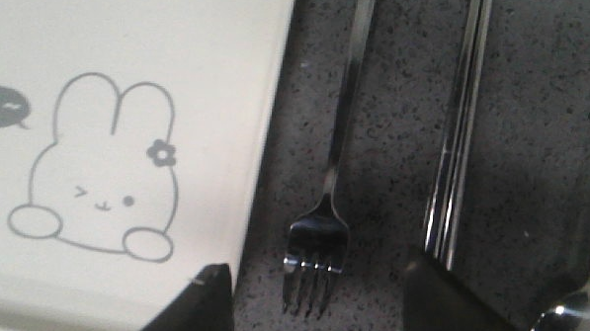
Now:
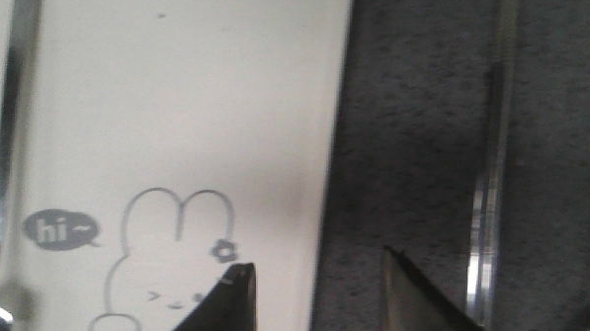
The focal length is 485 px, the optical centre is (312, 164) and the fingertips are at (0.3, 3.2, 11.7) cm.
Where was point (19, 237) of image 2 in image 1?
out of view
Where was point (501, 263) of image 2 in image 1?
[467, 209]
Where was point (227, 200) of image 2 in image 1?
[169, 96]
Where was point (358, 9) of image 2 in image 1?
out of view
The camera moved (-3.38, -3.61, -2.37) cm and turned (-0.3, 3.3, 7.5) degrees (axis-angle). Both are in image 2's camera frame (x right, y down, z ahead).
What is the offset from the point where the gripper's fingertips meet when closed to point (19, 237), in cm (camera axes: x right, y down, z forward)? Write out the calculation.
In image 1: out of view, so can't triangulate
Depth ≈ 21.5 cm
Right of the camera ≈ -12.8 cm
Down from the camera ≈ 3.2 cm
From the fingertips = (right, down, depth) - fingertips = (-12.8, 3.2, 21.5) - (0.3, 3.2, 11.7) = (-13.1, 0.0, 9.8) cm
Would the fingertips close on that exact spot? no
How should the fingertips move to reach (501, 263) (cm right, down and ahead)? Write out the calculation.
In image 1: (467, 209)
Lens distortion: small
With the camera's turn undone = (467, 209) rotated by (0.3, -3.3, -7.5) degrees = (441, 187)
Shift in y = 187 - 263 = -76 px
Pixels from centre = 187 - 164 = 23 px
Depth = (focal length × move down - pixels from centre × move ahead) / shift = (485 × (-3.61) - 23 × (-2.37)) / (-76) = (-1750.85 - (-54.51)) / (-76) = -1696.34 / (-76) = 22.3 cm
Right of the camera = (x - centre x) × depth / focal length = (501 - 312) × 22.3 / 485 = 8.7 cm
Down from the camera = (y - centre y) × depth / focal length = (263 - 164) × 22.3 / 485 = 4.6 cm
From the fingertips = (right, down, depth) - fingertips = (8.7, 4.6, 22.3) - (0.3, 3.2, 11.7) = (8.4, 1.4, 10.6) cm
Would the fingertips close on that exact spot? no
